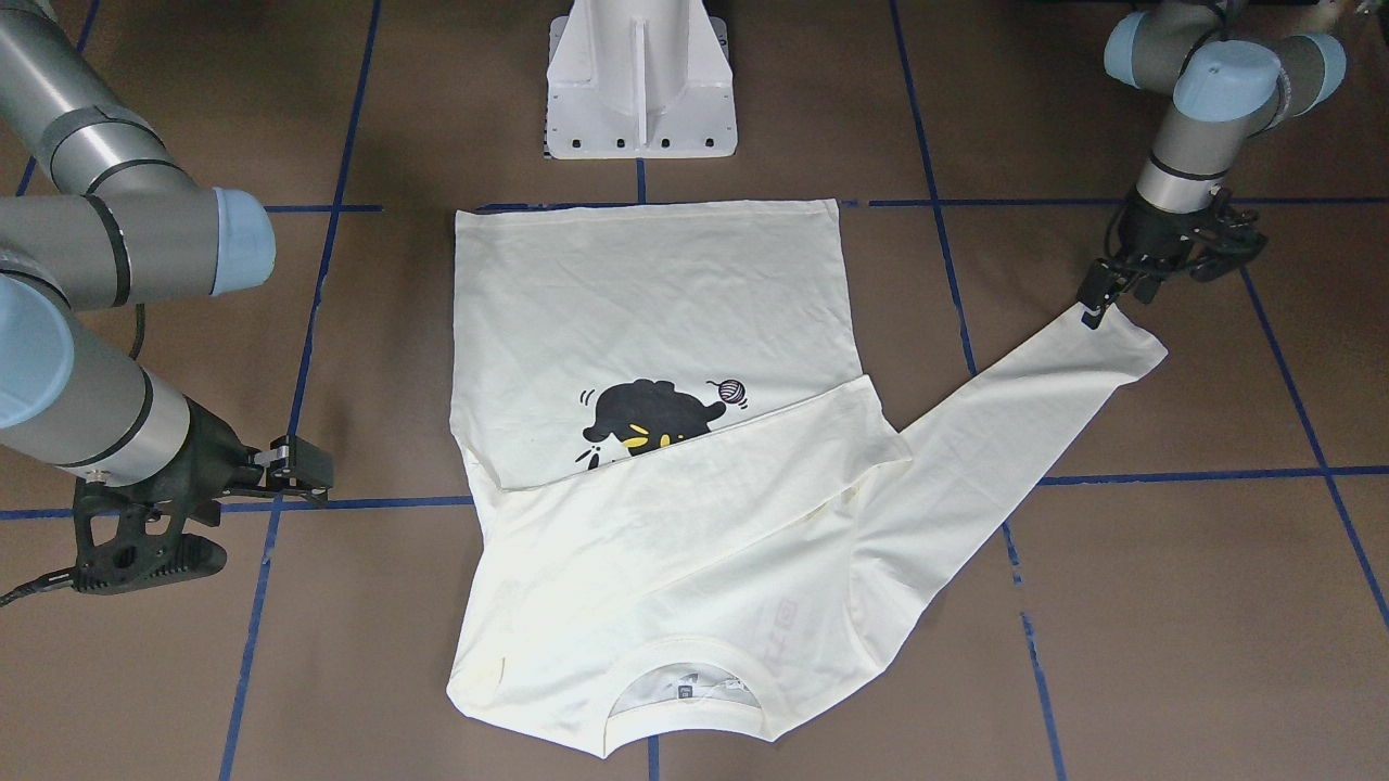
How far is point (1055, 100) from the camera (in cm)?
112.0
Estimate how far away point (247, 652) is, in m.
0.751
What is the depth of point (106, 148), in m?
0.531
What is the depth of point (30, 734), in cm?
70.8
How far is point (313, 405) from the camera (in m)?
0.860
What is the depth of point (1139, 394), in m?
0.919
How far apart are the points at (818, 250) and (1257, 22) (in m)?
0.876
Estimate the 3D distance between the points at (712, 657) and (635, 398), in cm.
30.1
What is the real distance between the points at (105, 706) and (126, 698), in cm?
2.0
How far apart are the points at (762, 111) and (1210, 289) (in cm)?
64.6
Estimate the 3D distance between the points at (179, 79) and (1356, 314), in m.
1.628
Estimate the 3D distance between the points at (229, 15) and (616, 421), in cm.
88.0
